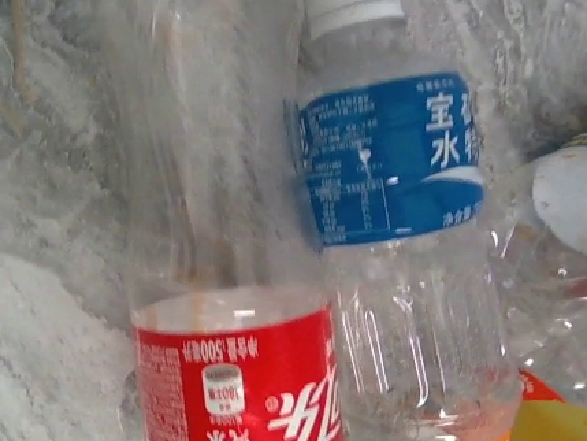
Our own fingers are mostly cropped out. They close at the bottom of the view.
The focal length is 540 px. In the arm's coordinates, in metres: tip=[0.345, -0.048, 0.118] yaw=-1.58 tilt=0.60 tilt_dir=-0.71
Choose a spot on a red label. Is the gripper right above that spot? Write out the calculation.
Red label: pixel (236, 411)
Spot straight below the gripper: (165, 363)
Gap right in the image ≈ 0.016 m
Gap up in the image ≈ -0.012 m
Image right, in the arm's axes = (cos(yaw), sin(yaw)) = (cos(-1.58), sin(-1.58)) = (-0.009, -1.000)
Image up, in the arm's axes = (-sin(yaw), cos(yaw)) = (1.000, -0.009)
Move = gap right × image right + gap up × image up = 0.016 × (-0.009, -1.000) + (-0.012) × (1.000, -0.009) = (-0.012, -0.016) m
Goal = tip + move = (0.345, -0.048) + (-0.012, -0.016) = (0.333, -0.064) m
Length of the move = √((-0.012)² + (-0.016)²) = 0.02000 m
Lined up (within 0.02 m)? 0.02000 ≥ 0.02, so no
